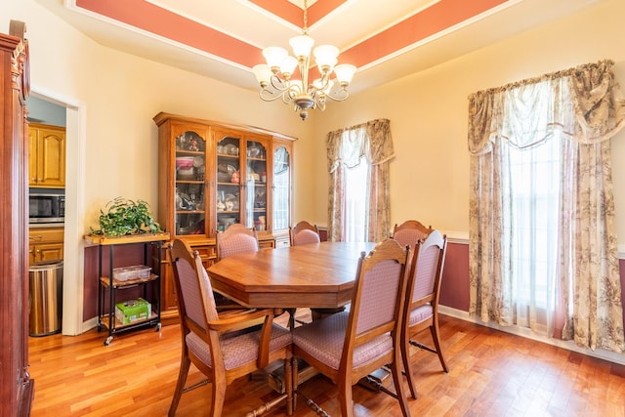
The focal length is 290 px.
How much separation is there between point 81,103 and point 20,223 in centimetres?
185

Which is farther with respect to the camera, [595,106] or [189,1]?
[189,1]

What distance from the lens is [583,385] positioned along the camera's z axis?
1.92m

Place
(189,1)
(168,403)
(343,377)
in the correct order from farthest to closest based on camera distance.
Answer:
(189,1), (168,403), (343,377)

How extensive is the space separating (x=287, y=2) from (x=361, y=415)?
3.40 m

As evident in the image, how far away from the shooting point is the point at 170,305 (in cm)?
291

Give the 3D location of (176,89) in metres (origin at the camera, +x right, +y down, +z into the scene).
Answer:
(-1.52, -1.33, 3.26)

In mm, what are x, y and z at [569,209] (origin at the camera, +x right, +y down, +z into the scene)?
(2034, 8, 2309)

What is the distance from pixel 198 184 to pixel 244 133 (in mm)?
792

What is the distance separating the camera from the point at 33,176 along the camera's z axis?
3627 mm

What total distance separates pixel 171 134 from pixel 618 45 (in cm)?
377

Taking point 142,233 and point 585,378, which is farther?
point 142,233

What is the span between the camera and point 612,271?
6.98 feet

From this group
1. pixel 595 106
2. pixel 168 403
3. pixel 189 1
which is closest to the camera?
pixel 168 403

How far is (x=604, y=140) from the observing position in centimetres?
214

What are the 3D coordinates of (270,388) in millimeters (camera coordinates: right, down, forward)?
(-268, 1162, 1889)

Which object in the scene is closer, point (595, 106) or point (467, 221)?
point (595, 106)

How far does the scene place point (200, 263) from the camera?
131 cm

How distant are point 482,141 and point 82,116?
370 cm

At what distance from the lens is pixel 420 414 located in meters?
1.65

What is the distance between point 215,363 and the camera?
132 cm

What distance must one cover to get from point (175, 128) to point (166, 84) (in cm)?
66

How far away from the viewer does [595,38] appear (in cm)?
226
